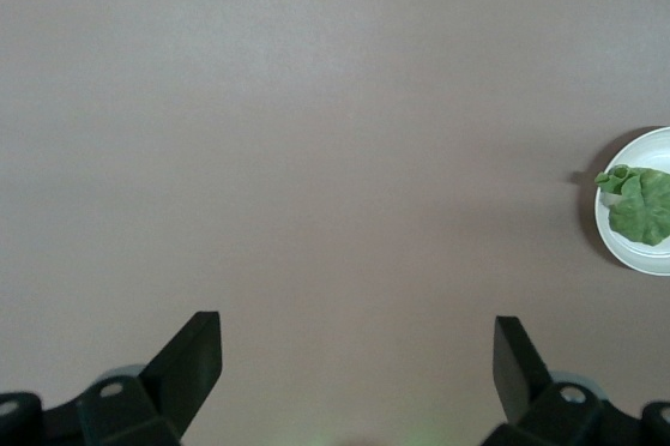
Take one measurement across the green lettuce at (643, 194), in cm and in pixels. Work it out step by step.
Real size ≈ 9.8 cm
Endpoints: (632, 240), (650, 169)
Size in the image = √((650 − 632)² + (240 − 169)²) = 73 px
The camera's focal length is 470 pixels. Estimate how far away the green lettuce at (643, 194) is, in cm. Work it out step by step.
Distance from the camera = focal length × real size ÷ size in the image = 470 × 9.8 ÷ 73 = 63.1 cm
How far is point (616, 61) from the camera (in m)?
0.590
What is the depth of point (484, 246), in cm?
63.9
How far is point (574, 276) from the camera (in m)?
0.641
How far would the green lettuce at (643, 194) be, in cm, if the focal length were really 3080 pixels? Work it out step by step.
Distance from the camera = focal length × real size ÷ size in the image = 3080 × 9.8 ÷ 73 = 413.5 cm
